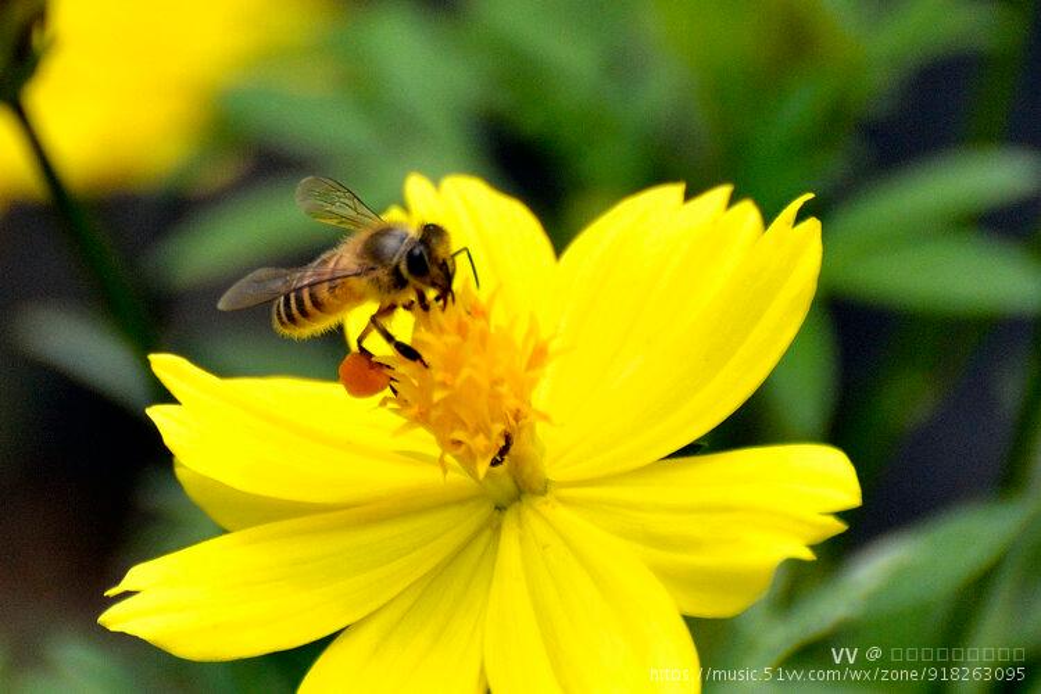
Please report the distance between the lens and the honeybee. Tell me briefly. Close to 12.4 cm.
The flower center disc — depth? Answer in a sentence. That's 12.1 cm.
I'm checking: the yellow petal at (288,578) further than 7 cm from the camera? Yes
Estimate how far from the lens the point at (690,279) is. Tell me briefly. 12.0 cm from the camera.
If I'm looking through this camera, how far away is the point at (640,498)? Tell me briefly. Depth: 11.6 cm.
